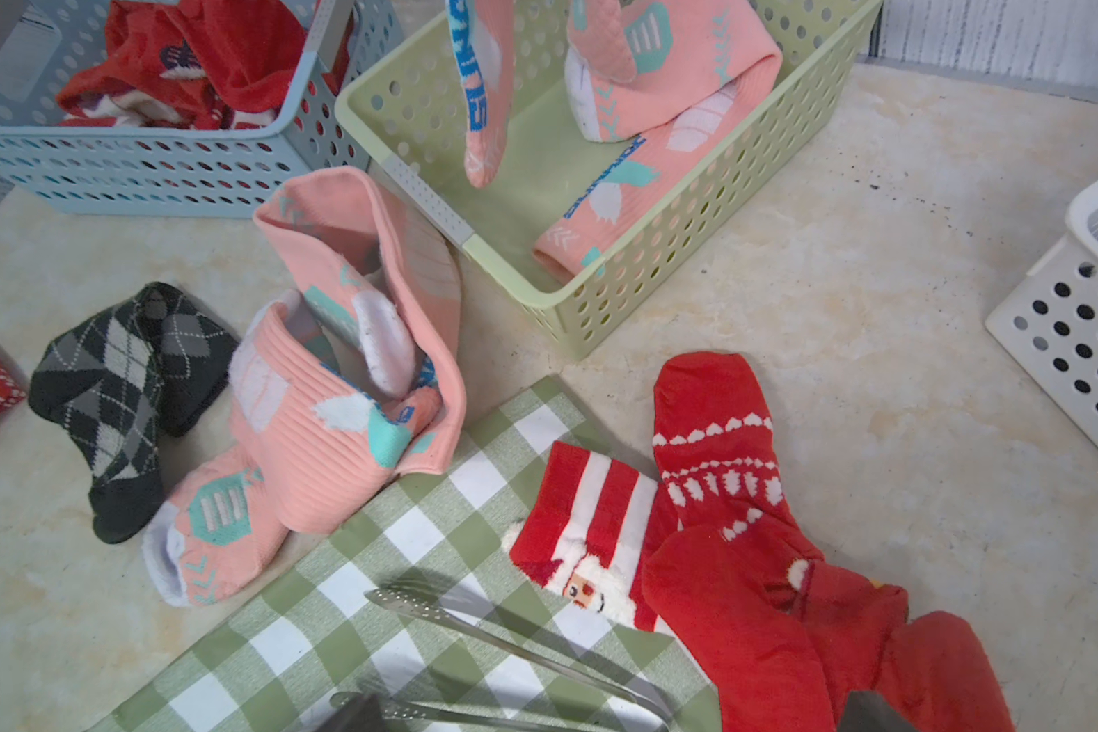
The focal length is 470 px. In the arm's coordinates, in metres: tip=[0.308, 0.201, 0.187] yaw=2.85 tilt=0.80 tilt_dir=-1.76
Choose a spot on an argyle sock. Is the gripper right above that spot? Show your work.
Argyle sock: pixel (130, 376)
Where the gripper would land: (648, 646)
Error right in the picture ≈ -0.359 m
Error up in the picture ≈ 0.157 m
Picture right, in the arm's axes = (cos(yaw), sin(yaw)) = (cos(2.85), sin(2.85)) = (-0.958, 0.287)
Picture up, in the arm's axes = (-sin(yaw), cos(yaw)) = (-0.287, -0.958)
Move = error right * picture right + error up * picture up = -0.359 * (-0.958, 0.287) + 0.157 * (-0.287, -0.958) = (0.299, -0.253) m
New position = tip + move = (0.308, 0.201) + (0.299, -0.253) = (0.607, -0.052) m
Distance to move = sqrt(0.299^2 + (-0.253)^2) = 0.392 m
Lined up (within 0.02 m)? 0.392 >= 0.02, so no
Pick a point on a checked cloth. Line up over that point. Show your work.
Checked cloth: pixel (306, 643)
Where the gripper would land: (648, 646)
Error right in the picture ≈ -0.198 m
Error up in the picture ≈ -0.002 m
Picture right, in the arm's axes = (cos(yaw), sin(yaw)) = (cos(2.85), sin(2.85)) = (-0.958, 0.287)
Picture up, in the arm's axes = (-sin(yaw), cos(yaw)) = (-0.287, -0.958)
Move = error right * picture right + error up * picture up = -0.198 * (-0.958, 0.287) + (-0.002) * (-0.287, -0.958) = (0.190, -0.055) m
New position = tip + move = (0.308, 0.201) + (0.190, -0.055) = (0.498, 0.146) m
Distance to move = sqrt(0.190^2 + (-0.055)^2) = 0.198 m
Lined up before the move (within 0.02 m)? 0.198 >= 0.02, so no
